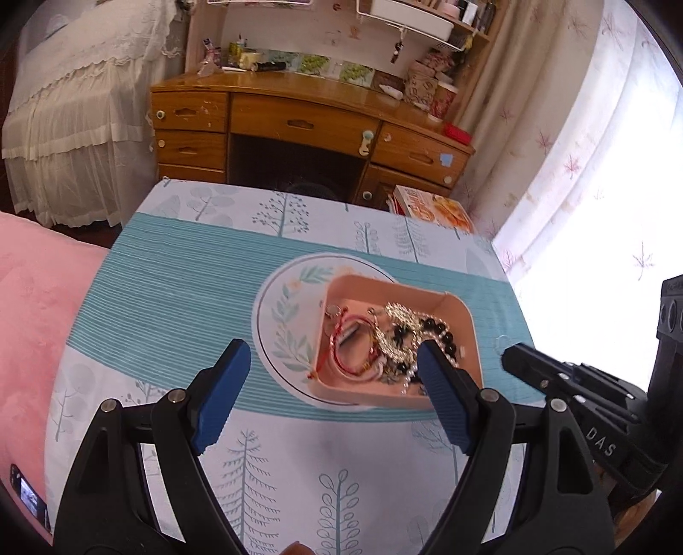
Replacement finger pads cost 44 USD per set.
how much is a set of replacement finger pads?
44 USD
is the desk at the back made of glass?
no, it's wooden
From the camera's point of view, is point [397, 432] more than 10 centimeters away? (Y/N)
Y
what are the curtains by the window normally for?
blocking light and giving privacy
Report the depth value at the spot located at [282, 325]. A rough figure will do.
27 centimeters or so.
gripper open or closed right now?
open
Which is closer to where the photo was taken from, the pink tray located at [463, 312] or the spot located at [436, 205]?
That's the pink tray.
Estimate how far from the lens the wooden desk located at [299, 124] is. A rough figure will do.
It's about 74 centimeters away.
